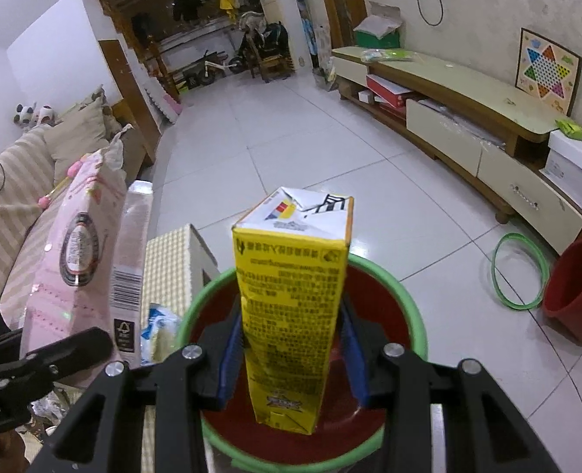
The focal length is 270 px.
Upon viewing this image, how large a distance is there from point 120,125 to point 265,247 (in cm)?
200.8

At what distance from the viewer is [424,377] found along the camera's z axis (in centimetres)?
6.2

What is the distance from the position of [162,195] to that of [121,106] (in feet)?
2.79

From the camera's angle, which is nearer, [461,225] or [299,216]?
[299,216]

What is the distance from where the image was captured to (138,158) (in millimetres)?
1561

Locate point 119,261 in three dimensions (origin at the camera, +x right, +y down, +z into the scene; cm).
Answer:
(-11.4, 1.7, 15.0)

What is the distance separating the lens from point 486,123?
0.68 metres

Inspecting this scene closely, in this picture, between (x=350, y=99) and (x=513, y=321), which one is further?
(x=350, y=99)

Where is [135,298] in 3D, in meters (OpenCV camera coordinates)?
(-0.101, 0.041, 0.150)

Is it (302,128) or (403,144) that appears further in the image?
(302,128)

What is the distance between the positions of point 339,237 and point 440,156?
119.1cm

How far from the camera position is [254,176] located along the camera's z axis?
132.4 centimetres

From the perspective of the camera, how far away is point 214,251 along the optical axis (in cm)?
103.0

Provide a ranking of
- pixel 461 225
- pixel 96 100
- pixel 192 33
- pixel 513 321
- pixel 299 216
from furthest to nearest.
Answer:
pixel 192 33, pixel 96 100, pixel 461 225, pixel 513 321, pixel 299 216

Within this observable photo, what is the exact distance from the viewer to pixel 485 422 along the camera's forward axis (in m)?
0.04

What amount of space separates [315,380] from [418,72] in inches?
49.18

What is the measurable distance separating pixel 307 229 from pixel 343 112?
1.81m

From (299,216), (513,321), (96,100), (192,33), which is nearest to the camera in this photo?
(299,216)

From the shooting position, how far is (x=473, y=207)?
0.86 m

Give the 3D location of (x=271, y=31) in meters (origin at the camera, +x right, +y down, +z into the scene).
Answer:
(-0.219, -2.197, 2.239)

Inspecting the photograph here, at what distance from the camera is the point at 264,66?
2523 mm

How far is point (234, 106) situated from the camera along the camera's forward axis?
2.29m

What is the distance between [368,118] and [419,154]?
517 mm
